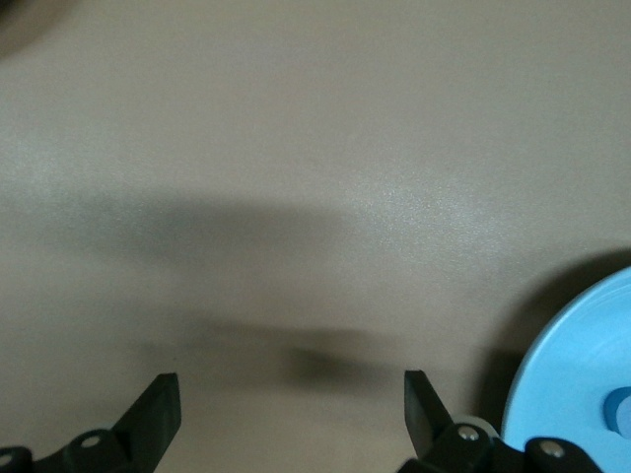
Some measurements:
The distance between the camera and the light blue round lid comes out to 19.3 cm.
